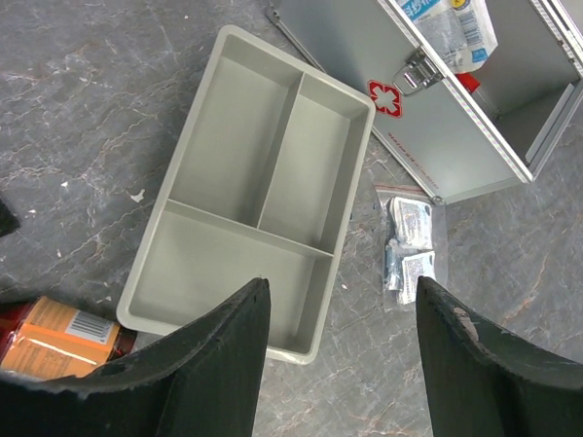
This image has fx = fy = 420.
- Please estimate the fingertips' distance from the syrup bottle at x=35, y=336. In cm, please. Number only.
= 19.8
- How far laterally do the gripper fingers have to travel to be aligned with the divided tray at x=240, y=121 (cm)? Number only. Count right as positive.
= -8.6
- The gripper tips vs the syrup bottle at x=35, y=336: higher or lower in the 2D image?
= higher
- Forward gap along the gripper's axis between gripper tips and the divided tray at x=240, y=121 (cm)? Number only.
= 21.8
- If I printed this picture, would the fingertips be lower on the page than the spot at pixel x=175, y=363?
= no
